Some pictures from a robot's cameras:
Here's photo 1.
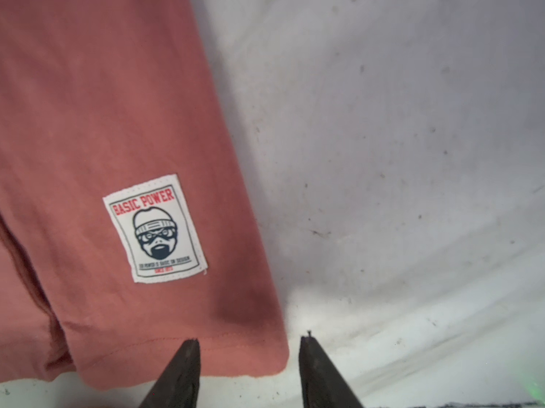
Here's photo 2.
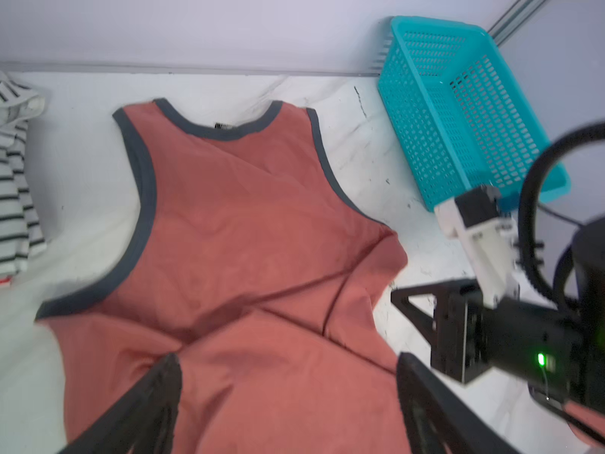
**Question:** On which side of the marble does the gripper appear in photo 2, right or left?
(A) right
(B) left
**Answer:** (A) right

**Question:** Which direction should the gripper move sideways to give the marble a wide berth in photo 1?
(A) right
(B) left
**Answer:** (B) left

